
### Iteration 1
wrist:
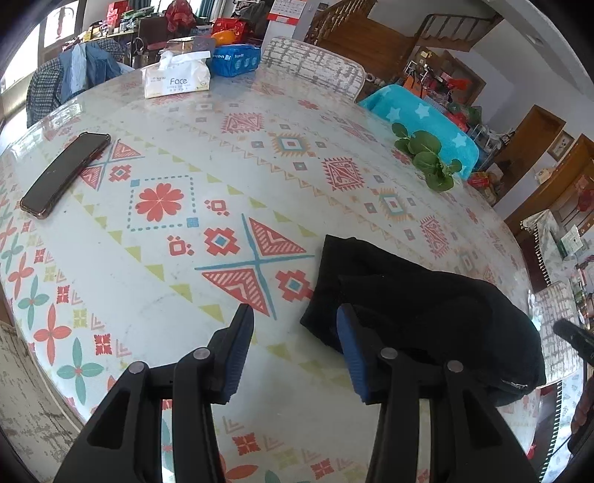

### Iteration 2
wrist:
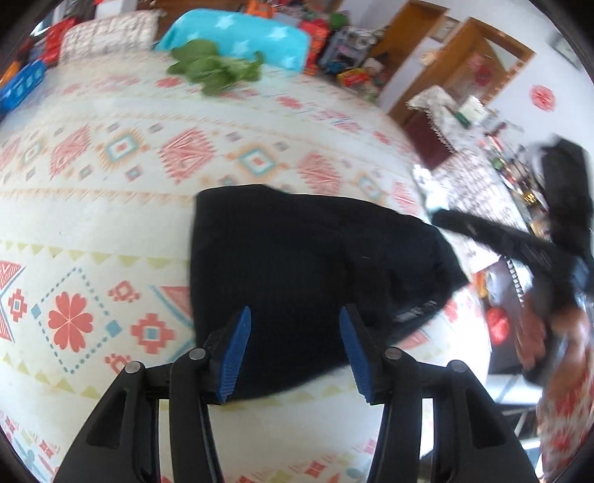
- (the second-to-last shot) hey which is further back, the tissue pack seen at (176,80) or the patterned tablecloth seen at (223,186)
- Looks like the tissue pack.
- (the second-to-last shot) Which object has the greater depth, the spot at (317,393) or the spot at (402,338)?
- The spot at (402,338) is farther.
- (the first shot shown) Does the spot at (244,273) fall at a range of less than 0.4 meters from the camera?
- yes
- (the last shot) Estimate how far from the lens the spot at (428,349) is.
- 0.252 meters, roughly.
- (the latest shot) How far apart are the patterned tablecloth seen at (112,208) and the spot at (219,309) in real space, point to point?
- It's about 0.154 meters.
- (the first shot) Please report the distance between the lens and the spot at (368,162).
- Roughly 0.380 meters from the viewpoint.
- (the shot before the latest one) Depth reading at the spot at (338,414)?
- Close to 0.152 meters.
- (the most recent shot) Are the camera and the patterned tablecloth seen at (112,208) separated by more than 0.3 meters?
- no
